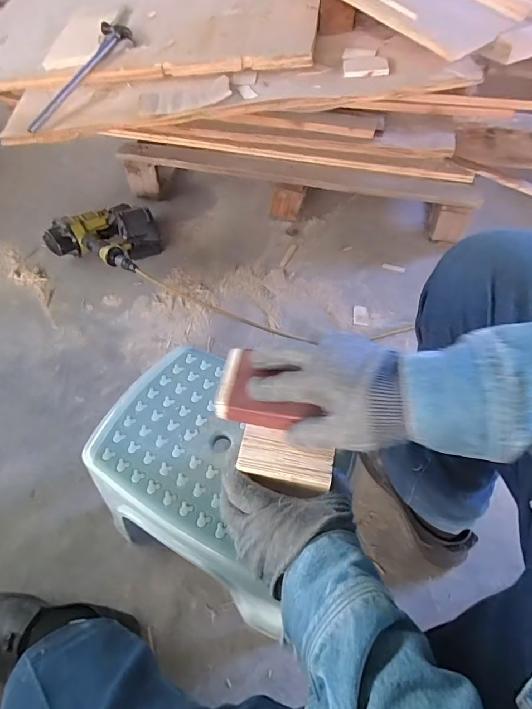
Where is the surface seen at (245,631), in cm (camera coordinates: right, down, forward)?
(-3.2, 43.8, 65.7)

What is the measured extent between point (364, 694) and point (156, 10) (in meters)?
1.364

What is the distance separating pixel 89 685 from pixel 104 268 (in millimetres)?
927

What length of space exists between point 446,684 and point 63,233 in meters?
1.151

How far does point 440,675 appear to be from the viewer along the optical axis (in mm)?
260

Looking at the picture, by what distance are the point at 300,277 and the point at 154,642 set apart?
832mm

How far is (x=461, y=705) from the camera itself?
9.38 inches

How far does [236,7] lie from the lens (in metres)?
1.013

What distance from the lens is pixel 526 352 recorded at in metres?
0.313

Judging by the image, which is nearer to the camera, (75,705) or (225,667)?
(75,705)

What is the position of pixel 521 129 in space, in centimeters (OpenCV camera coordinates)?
(62.5, -55.0, 101.6)

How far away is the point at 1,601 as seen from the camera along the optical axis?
0.623 m

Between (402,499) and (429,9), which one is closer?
(402,499)

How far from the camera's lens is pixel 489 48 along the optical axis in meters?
1.005

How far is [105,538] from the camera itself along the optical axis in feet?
2.450

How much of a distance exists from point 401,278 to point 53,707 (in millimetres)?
1035

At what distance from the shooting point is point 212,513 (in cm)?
46.3

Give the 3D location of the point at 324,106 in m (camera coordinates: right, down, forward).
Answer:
(0.120, -0.507, 0.851)

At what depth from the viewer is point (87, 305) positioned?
3.419 ft

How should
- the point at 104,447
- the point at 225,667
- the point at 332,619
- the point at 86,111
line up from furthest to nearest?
the point at 86,111, the point at 225,667, the point at 104,447, the point at 332,619

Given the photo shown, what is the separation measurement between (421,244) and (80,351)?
0.932m

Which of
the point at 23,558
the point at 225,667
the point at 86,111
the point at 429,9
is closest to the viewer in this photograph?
the point at 225,667

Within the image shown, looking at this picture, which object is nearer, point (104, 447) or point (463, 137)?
point (104, 447)
